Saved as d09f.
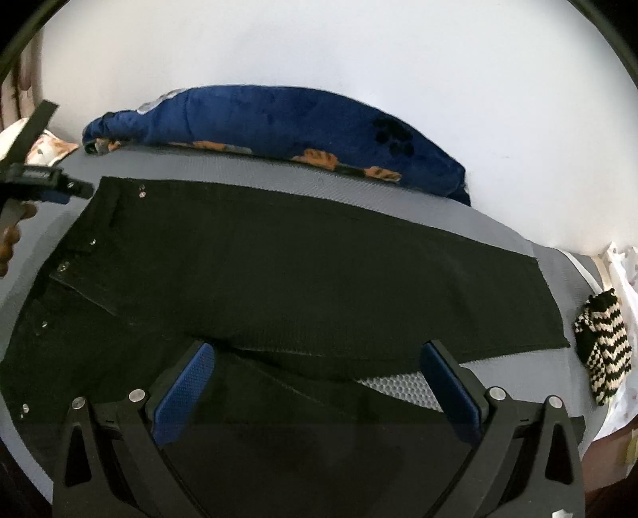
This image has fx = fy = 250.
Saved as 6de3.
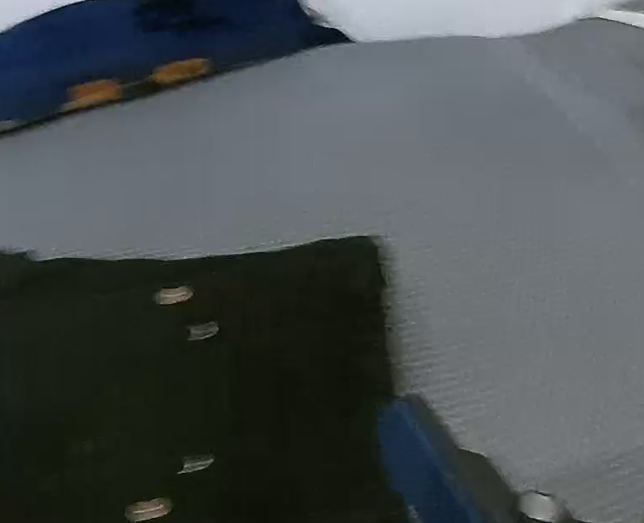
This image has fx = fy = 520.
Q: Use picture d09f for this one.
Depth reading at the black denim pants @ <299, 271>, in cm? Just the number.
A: 22.9
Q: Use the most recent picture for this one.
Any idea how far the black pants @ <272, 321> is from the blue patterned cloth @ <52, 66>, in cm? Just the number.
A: 42.0
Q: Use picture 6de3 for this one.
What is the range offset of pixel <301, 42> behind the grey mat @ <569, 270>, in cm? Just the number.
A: 24.1
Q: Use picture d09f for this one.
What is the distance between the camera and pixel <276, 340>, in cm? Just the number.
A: 16.9
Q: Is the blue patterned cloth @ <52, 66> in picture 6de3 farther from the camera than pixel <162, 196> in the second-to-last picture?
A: Yes
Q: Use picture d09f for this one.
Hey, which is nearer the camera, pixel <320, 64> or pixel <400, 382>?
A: pixel <400, 382>
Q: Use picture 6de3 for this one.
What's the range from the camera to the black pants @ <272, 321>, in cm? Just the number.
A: 29.4
